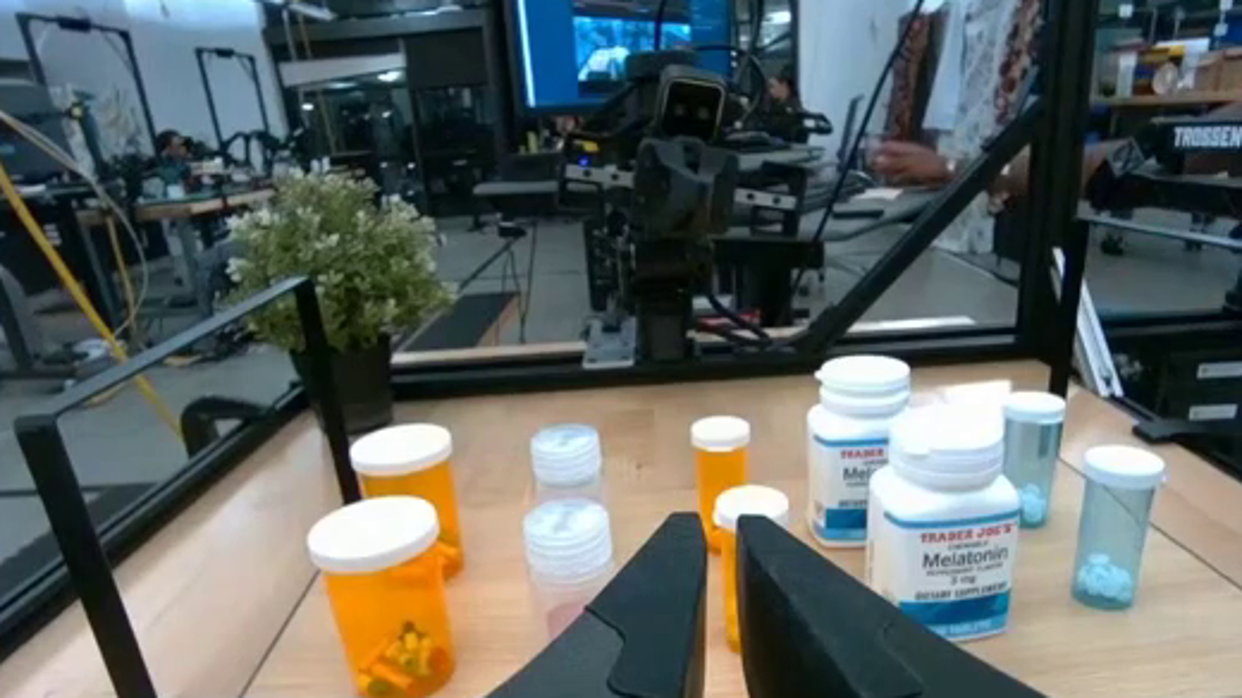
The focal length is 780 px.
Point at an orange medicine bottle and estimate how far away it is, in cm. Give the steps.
Pixel: (373, 546)
Endpoints: (332, 607), (444, 594)
Apparent span = √((444 - 332)² + (607 - 594)²) = 113 px
Real span ≈ 3.9 cm
Distance = focal length × real span / apparent span = 780 × 3.9 / 113 = 26.9 cm
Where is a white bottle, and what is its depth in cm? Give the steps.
Pixel: (947, 500)
Endpoints: (870, 519), (1018, 524)
Apparent span = √((1018 - 870)² + (524 - 519)²) = 148 px
Real span ≈ 5.2 cm
Distance = focal length × real span / apparent span = 780 × 5.2 / 148 = 27.4 cm
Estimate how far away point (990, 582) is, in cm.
28.5
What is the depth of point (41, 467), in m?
0.207
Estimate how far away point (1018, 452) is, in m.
0.361
